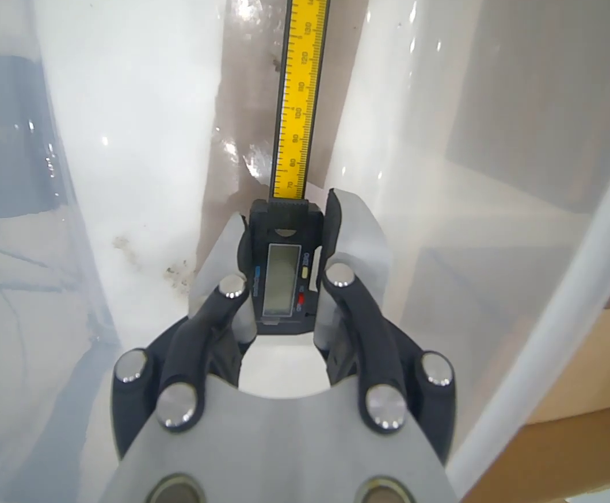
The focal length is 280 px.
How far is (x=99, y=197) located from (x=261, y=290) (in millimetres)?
97

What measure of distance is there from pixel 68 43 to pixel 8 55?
2.9 cm

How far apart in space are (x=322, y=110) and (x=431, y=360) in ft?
0.346

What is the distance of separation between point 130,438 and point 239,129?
11.5 centimetres

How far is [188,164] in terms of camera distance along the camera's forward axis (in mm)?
126

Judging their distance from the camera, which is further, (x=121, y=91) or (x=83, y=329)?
(x=83, y=329)

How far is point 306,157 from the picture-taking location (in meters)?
0.109

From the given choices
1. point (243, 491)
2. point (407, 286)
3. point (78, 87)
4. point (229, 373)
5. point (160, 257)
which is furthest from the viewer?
point (407, 286)

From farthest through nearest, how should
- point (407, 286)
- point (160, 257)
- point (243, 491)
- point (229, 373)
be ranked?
1. point (407, 286)
2. point (160, 257)
3. point (229, 373)
4. point (243, 491)

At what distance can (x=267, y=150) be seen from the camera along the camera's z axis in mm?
126

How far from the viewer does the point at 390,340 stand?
73 mm

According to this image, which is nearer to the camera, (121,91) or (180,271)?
(121,91)

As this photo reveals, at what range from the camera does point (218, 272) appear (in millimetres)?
91

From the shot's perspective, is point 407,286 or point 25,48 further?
point 407,286

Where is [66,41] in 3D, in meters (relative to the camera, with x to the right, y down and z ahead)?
(-0.100, -0.087, 0.093)

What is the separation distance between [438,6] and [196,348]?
156 millimetres

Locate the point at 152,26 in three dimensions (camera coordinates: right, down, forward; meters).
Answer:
(-0.062, -0.091, 0.095)

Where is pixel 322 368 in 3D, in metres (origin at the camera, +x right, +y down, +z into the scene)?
(0.013, 0.084, 0.209)

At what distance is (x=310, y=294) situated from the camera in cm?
12.5

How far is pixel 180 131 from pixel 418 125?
4.45 inches

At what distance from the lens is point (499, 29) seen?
101 mm

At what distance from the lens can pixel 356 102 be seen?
0.120 m

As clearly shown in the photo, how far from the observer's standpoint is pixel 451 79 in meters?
0.120
